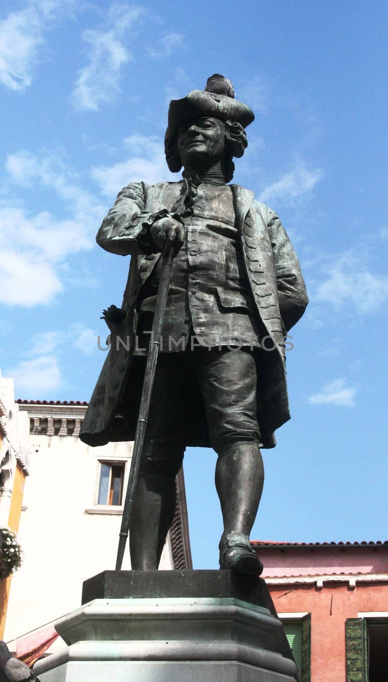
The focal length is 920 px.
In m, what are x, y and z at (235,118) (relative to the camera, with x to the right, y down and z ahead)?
(0.27, -1.43, 5.91)

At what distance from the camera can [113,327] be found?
5.39 m

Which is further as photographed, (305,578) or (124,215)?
(305,578)

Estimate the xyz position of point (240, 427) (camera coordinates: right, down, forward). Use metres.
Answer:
(0.24, 0.45, 4.77)

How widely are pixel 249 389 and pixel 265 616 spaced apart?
1282mm

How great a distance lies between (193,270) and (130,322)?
470mm

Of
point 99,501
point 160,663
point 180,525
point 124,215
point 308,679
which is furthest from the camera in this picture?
point 180,525

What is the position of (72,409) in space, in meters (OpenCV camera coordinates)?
(-4.59, 2.58, 34.72)

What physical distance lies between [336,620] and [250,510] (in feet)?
75.8

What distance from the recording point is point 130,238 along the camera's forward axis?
5.16 metres

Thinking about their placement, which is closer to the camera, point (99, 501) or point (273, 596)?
point (273, 596)

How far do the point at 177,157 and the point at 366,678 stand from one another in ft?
72.2

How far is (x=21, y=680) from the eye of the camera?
4.12 metres

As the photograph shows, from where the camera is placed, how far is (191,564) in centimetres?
3947

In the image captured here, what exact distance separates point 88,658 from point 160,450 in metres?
1.37

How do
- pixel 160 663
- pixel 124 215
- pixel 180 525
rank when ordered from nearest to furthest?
pixel 160 663, pixel 124 215, pixel 180 525

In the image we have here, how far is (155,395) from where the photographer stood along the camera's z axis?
5.12m

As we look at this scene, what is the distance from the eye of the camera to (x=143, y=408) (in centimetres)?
466

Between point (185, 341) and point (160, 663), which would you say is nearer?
point (160, 663)

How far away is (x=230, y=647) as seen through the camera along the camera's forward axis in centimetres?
379

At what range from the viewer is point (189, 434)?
5.31m

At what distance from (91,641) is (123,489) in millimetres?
29383

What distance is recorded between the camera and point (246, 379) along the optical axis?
16.2 feet
